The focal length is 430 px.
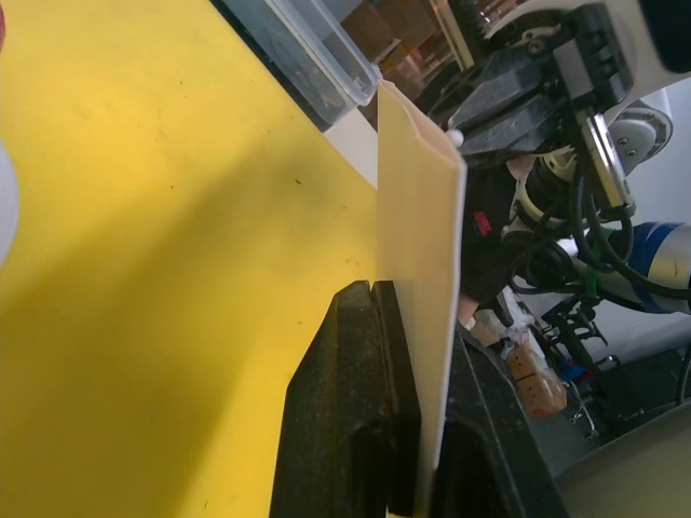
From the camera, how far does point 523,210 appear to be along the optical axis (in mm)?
324

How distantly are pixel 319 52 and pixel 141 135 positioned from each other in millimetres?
251

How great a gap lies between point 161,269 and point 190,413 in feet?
0.199

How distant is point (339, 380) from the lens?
0.203 feet

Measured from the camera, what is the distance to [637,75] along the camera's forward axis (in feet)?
0.486

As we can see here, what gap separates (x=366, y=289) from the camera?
0.276 feet

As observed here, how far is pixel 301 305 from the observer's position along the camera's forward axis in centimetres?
23.6

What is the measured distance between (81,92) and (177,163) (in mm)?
51

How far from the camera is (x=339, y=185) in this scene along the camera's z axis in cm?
36.7

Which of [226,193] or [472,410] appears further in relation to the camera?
[226,193]

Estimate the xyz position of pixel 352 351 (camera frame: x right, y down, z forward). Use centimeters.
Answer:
(0.1, 1.5, 6.6)

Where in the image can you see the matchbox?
(418, 270)

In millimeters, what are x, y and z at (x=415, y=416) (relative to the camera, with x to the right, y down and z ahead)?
(10, 22, 58)

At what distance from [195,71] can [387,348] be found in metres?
0.280

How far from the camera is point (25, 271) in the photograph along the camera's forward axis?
13.6 cm

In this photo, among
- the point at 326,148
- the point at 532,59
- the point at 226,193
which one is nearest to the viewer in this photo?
the point at 532,59

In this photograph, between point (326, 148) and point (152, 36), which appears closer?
point (152, 36)

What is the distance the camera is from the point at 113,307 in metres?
0.153
